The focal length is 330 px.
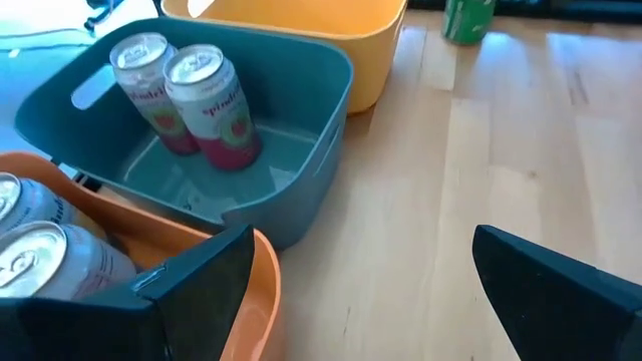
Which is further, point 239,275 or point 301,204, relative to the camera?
point 301,204

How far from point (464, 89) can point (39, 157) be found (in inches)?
18.08

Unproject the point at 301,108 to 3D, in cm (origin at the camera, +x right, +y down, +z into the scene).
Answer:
(-2.5, -8.5, 37.0)

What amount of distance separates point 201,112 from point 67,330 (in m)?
0.288

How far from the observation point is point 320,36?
0.308 meters

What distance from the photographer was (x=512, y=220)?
12.47 inches

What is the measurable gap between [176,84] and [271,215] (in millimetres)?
156

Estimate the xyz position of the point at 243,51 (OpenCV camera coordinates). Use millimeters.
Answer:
(-86, -141, 345)

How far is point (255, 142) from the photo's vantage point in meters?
0.371

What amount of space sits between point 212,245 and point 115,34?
37.8 cm

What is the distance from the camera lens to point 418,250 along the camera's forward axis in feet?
1.008

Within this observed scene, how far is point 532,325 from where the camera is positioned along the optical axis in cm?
7.8

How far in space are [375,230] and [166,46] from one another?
0.891 ft

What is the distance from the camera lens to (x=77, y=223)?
260 mm

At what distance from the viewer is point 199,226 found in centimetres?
26.1

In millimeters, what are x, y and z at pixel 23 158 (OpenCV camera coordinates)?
(-240, -20, 257)

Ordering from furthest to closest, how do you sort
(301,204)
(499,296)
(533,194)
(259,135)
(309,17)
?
(309,17) > (259,135) > (533,194) > (301,204) > (499,296)

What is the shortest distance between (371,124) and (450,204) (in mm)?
136

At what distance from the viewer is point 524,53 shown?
0.457m

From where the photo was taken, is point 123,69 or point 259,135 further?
point 259,135

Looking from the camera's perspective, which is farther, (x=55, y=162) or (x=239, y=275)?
(x=55, y=162)

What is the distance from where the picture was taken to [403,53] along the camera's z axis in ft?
1.566

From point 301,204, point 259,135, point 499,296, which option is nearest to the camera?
point 499,296
